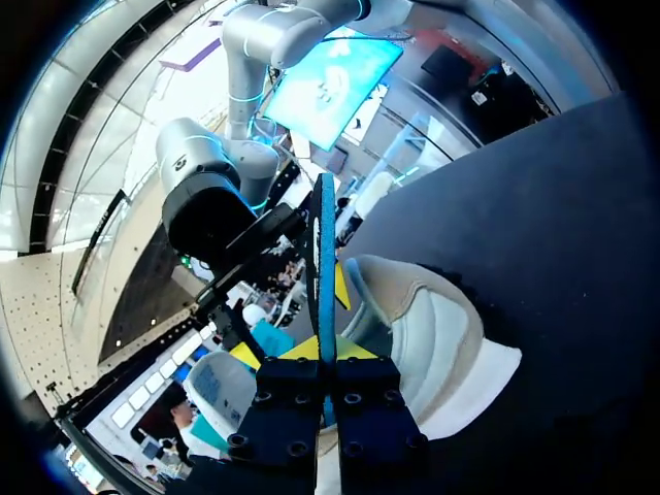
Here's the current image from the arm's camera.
point [330, 117] z-depth (cm) ... 139.5
point [246, 232] camera depth (cm) ... 18.6
point [284, 207] z-depth (cm) ... 19.0
far object point [219, 79] vs point [380, 260] ... point [219, 79]
camera-to-point [444, 86] distance (cm) ... 114.6
point [367, 167] camera depth (cm) ... 488.2
point [284, 207] → point [246, 232] length (cm) ... 4.0
point [219, 79] / point [367, 167] distance (cm) ... 416.8
